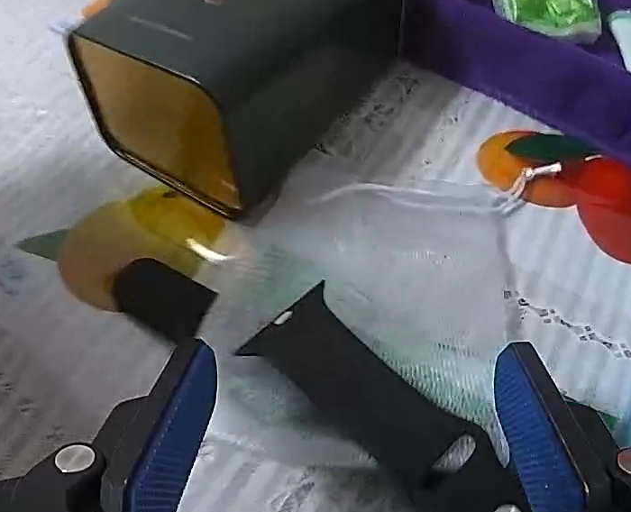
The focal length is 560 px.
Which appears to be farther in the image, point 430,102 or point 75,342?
point 430,102

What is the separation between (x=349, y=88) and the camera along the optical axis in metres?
0.21

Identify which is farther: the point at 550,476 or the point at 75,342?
the point at 75,342

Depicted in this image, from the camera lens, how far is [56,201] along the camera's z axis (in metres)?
0.20

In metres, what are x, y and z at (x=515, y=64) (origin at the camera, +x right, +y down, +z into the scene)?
(0.083, -0.079, 0.211)

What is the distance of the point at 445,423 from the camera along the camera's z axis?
135 millimetres

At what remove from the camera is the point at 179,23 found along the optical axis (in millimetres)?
164

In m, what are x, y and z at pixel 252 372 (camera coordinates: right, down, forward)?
(-0.017, 0.032, 0.150)

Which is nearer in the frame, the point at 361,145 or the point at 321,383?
the point at 321,383

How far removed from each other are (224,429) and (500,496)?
7.7 cm

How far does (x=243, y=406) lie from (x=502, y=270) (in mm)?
97

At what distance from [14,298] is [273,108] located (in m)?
0.12

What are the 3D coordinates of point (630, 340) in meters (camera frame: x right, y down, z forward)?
(0.105, 0.030, 0.164)

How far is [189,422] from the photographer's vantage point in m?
0.10

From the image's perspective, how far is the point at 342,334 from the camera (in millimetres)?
150

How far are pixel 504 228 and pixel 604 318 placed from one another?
0.05 metres

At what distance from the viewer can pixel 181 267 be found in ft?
0.61

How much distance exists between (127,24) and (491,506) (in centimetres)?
18.1

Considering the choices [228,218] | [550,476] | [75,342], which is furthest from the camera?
[228,218]

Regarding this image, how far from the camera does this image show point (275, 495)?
143mm

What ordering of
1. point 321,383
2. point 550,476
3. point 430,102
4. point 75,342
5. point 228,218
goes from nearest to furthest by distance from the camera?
point 550,476
point 321,383
point 75,342
point 228,218
point 430,102

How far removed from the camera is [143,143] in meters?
0.20

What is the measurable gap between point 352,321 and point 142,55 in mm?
105
